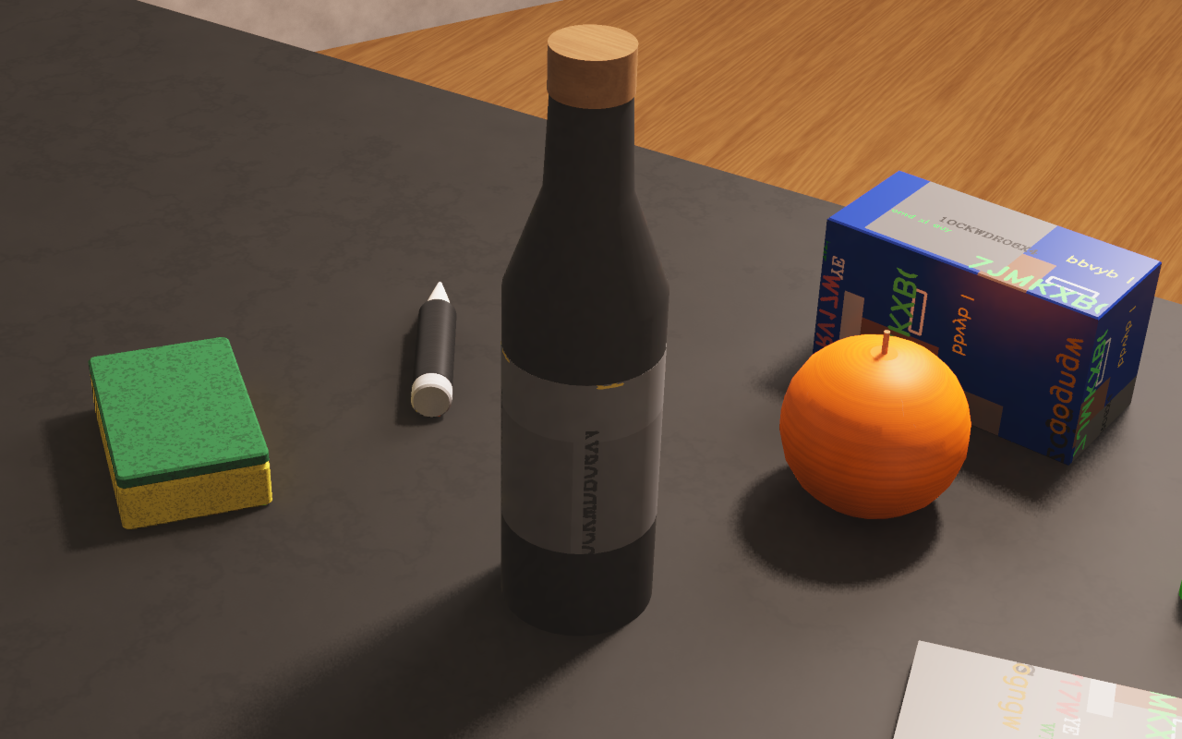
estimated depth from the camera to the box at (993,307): 0.814 meters
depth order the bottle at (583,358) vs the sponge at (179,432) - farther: The sponge
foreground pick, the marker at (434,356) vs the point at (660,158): The marker at (434,356)
